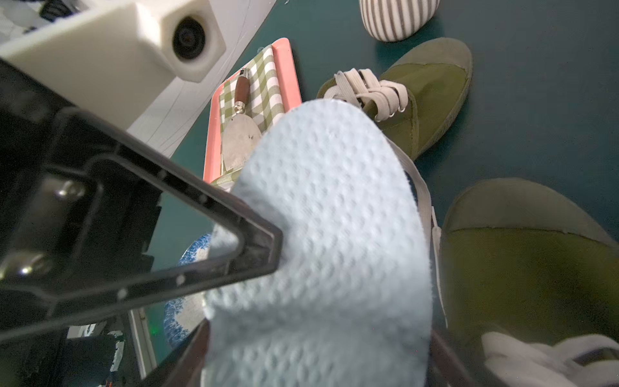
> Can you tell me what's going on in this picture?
A wrist or gripper camera looks past a black gripper jaw at a pale, dimpled insole, with olive-green shoes, a pink tray holding a checked cloth and a tool, and a blue-and-white dish on a dark green surface.
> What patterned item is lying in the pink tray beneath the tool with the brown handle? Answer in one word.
Cloth
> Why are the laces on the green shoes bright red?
The laces on the green shoes are actually white or cream, not red.
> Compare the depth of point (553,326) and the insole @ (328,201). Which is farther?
point (553,326)
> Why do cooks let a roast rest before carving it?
Resting helps the meat hold on to its juices, so less runs out when it is cut.
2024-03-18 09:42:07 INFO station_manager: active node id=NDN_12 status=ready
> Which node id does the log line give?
The node id is NDN_12.
